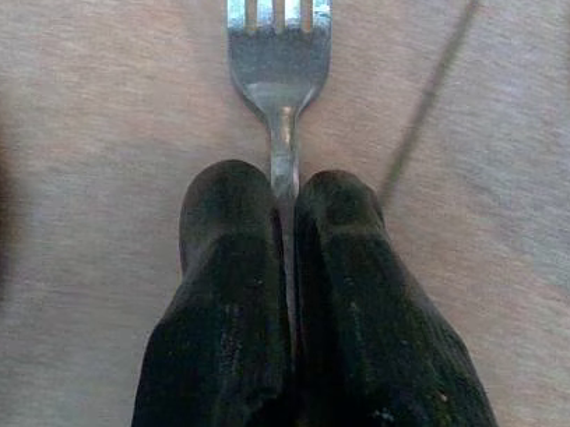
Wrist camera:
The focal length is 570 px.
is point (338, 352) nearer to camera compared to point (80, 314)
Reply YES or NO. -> YES
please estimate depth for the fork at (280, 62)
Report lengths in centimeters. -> 13 cm.
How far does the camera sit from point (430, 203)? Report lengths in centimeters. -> I'd estimate 11 cm.
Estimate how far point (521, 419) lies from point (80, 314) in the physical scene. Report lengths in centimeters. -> The distance is about 8 cm.
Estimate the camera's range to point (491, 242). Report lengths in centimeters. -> The camera is 11 cm from point (491, 242).
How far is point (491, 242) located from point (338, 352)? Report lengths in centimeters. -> Roughly 6 cm.
